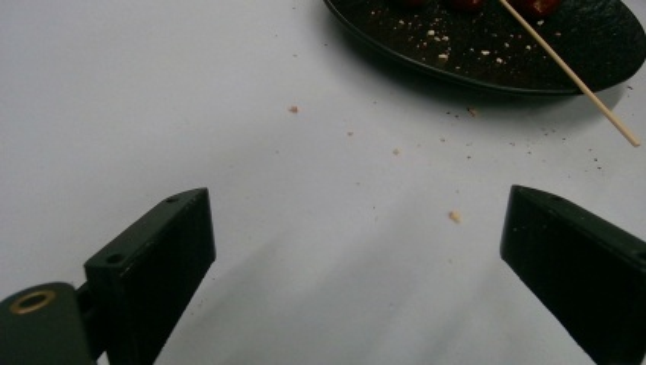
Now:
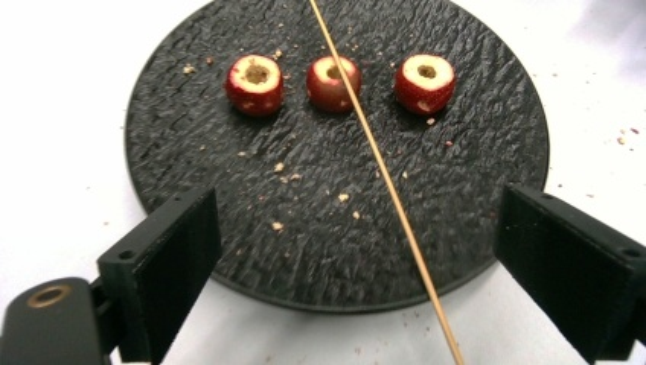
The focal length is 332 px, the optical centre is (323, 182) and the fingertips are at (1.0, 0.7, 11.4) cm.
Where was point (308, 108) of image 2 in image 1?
[444, 7]
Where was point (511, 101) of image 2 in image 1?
[604, 12]
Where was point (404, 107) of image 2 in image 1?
[522, 7]
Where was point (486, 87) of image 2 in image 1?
[581, 5]
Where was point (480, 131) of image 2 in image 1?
[581, 29]
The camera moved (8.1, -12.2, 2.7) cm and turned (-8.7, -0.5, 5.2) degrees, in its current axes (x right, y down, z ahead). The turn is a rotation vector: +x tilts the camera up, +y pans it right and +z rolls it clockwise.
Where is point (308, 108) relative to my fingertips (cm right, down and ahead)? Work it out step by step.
In image 1: (444, 7)
Lens distortion: small
Corrected for the turn = (444, 7) rotated by (8.7, 0.5, -5.2) degrees = (439, -76)
Disparity in y = -76 - 108 = -184 px
Pixels from centre = -76 - 182 = -258 px
Depth = (focal length · move down - pixels from centre · move ahead) / disparity = (332 · (-12.2) - (-258) · 2.7) / (-184) = (-4050.4 - (-696.6)) / (-184) = -3353.8 / (-184) = 18.2 cm
Right of the camera = (x - centre x) · depth / focal length = (308 - 323) · 18.2 / 332 = -0.8 cm
Down from the camera = (y - centre y) · depth / focal length = (108 - 182) · 18.2 / 332 = -4.1 cm
From the fingertips = (right, down, depth) - fingertips = (-0.8, -4.1, 18.2) - (1.0, 0.7, 11.4) = (-1.8, -4.8, 6.8) cm
Is that point where the fingertips would close? no
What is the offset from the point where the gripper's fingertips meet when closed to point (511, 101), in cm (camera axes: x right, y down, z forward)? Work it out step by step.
In image 1: (604, 12)
Lens distortion: small
Corrected for the turn = (604, 12) rotated by (8.7, 0.5, -5.2) degrees = (618, -88)
Disparity in y = -88 - 101 = -189 px
Pixels from centre = -88 - 182 = -270 px
Depth = (focal length · move down - pixels from centre · move ahead) / disparity = (332 · (-12.2) - (-270) · 2.7) / (-189) = (-4050.4 - (-729)) / (-189) = -3321.4 / (-189) = 17.6 cm
Right of the camera = (x - centre x) · depth / focal length = (511 - 323) · 17.6 / 332 = 10.0 cm
Down from the camera = (y - centre y) · depth / focal length = (101 - 182) · 17.6 / 332 = -4.3 cm
From the fingertips = (right, down, depth) - fingertips = (10.0, -4.3, 17.6) - (1.0, 0.7, 11.4) = (9.0, -5.0, 6.2) cm
Is that point where the fingertips would close? no
